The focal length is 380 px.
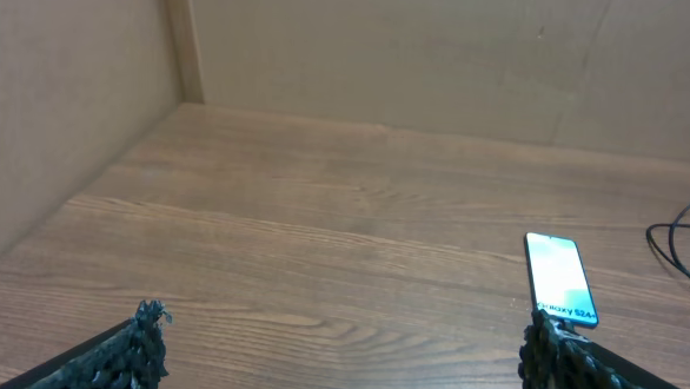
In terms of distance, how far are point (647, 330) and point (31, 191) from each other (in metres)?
0.886

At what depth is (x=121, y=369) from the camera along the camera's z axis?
79 millimetres

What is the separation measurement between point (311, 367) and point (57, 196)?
0.515 metres

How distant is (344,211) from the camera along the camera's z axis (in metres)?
0.636

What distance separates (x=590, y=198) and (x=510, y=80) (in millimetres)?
283

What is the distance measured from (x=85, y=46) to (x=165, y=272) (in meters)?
0.428

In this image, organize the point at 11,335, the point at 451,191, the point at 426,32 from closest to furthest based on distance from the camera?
the point at 11,335
the point at 451,191
the point at 426,32

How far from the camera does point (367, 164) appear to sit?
0.752 m

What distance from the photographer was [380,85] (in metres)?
0.840

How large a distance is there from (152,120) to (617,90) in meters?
0.983

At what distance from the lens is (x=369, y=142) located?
824mm

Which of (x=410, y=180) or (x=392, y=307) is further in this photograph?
(x=410, y=180)

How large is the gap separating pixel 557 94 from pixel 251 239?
68.0cm

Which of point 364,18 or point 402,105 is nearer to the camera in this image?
point 364,18

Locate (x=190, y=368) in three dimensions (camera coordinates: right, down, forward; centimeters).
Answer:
(-16.9, 19.0, 41.5)

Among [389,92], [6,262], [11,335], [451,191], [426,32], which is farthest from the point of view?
[389,92]

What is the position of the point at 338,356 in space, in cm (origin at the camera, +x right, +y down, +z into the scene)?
(-0.7, 18.5, 43.3)

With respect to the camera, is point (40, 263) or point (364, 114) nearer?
point (40, 263)

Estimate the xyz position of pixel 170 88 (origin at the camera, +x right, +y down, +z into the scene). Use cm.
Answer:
(-41.0, -24.7, 89.9)

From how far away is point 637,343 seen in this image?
46.0 cm

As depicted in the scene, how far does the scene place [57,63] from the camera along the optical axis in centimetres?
60.0

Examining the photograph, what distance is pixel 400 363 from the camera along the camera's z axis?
16.87 inches

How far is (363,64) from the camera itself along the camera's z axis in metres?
0.819
